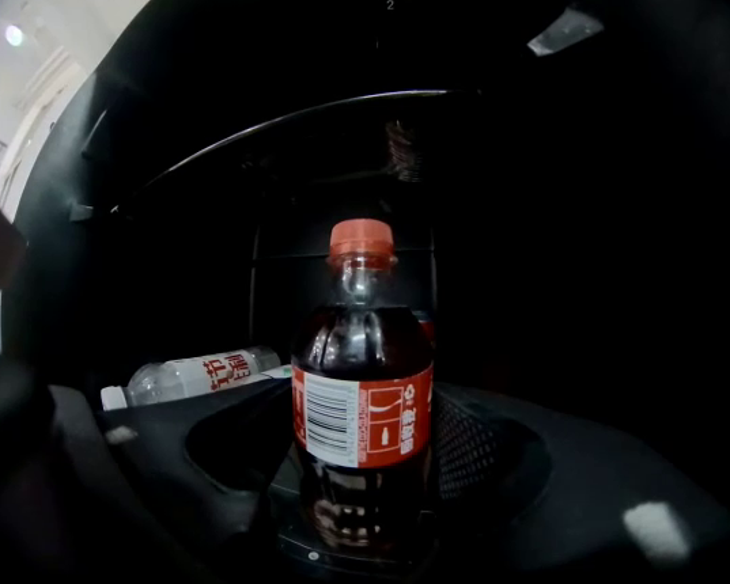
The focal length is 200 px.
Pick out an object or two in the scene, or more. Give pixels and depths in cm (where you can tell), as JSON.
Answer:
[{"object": "water bottle", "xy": [192, 378]}, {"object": "upright soda bottle", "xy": [358, 404], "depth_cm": 6.2}]

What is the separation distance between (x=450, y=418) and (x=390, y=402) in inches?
1.00

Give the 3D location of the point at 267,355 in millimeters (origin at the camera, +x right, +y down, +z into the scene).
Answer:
(-141, 93, 276)

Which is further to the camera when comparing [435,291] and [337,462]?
[435,291]

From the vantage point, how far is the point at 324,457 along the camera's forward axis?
0.206ft

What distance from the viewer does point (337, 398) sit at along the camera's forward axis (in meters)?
0.063

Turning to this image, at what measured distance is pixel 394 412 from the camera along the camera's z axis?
65 mm

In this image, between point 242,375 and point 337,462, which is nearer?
point 337,462

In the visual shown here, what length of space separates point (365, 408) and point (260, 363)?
246 mm

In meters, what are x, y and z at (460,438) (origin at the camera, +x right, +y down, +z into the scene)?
(0.034, 0.052, 0.061)

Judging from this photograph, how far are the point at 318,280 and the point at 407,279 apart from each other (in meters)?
0.130

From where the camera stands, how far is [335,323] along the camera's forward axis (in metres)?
0.073

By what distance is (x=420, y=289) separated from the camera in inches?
10.49

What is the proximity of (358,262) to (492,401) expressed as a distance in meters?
0.072

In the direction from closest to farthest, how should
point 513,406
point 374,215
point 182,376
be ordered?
1. point 513,406
2. point 182,376
3. point 374,215

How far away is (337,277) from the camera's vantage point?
83 mm

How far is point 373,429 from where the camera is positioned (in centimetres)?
6.2

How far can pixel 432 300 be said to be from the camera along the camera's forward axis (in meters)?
0.257
